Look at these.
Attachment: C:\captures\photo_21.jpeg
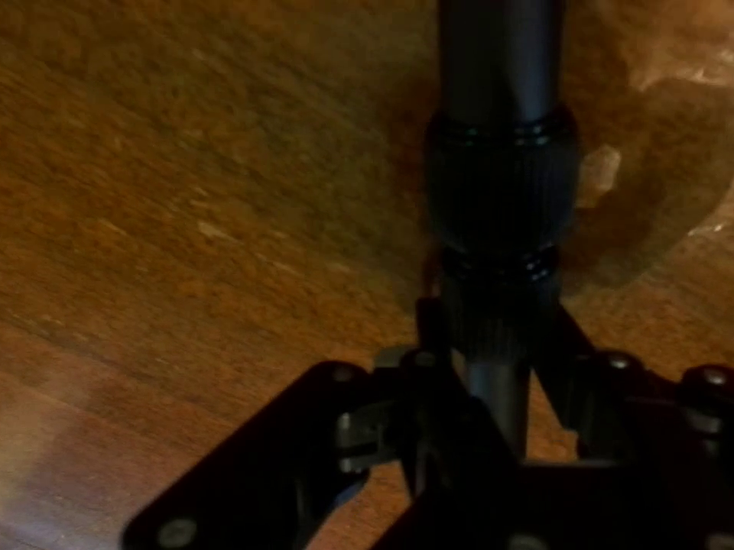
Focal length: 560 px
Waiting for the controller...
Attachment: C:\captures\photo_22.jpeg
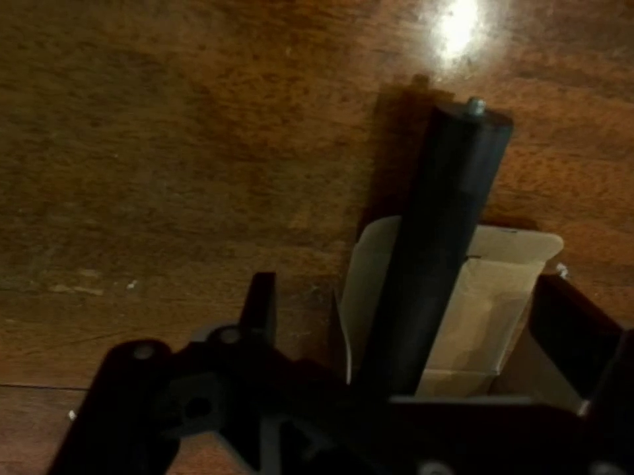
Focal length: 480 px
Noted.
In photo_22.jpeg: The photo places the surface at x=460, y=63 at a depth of 16.7 cm.
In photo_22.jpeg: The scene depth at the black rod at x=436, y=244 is 16.3 cm.
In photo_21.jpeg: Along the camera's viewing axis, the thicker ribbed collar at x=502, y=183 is 12.1 cm out.
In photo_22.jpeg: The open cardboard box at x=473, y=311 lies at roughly 22.0 cm from the camera.
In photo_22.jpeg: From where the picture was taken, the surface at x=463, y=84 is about 17.1 cm away.
